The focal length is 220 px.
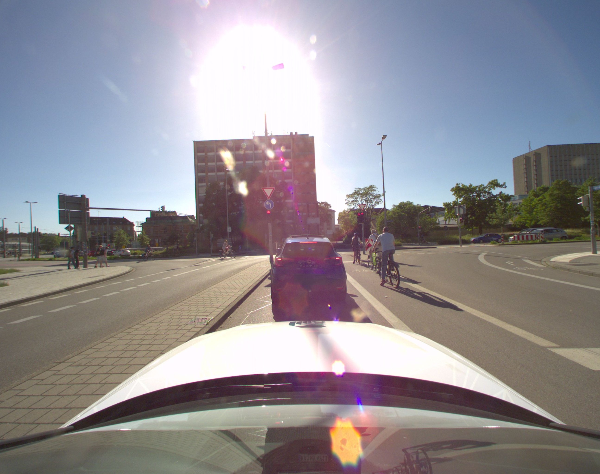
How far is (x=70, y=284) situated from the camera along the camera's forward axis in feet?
30.6

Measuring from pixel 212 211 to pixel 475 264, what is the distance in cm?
4992

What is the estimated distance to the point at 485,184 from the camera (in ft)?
154

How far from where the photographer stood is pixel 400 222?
137 feet

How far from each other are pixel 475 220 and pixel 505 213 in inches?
255

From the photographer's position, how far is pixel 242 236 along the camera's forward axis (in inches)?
2118

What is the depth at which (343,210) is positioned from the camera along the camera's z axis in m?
79.5

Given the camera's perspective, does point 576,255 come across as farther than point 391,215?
No

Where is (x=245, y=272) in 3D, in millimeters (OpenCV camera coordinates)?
(-2455, 1503, 9396)

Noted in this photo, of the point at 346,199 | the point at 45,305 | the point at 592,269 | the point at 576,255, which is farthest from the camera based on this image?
the point at 346,199

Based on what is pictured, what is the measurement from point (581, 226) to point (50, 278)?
256 feet

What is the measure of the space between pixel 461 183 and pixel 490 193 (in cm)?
595

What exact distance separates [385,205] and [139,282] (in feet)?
76.7

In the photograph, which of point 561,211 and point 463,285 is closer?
point 463,285

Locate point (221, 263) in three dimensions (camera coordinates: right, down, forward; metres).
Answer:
(-5.77, 1.92, 15.68)

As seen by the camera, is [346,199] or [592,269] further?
[346,199]

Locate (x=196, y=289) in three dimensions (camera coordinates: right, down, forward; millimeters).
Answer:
(-3318, 1650, 6931)

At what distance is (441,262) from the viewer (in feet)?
38.9

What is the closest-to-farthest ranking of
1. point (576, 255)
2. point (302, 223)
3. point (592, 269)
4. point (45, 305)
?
point (45, 305) < point (592, 269) < point (576, 255) < point (302, 223)

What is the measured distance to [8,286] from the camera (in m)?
10.7

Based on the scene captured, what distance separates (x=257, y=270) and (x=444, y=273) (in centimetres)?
754

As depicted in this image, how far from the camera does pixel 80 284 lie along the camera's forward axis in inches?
360

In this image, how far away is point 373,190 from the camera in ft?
215
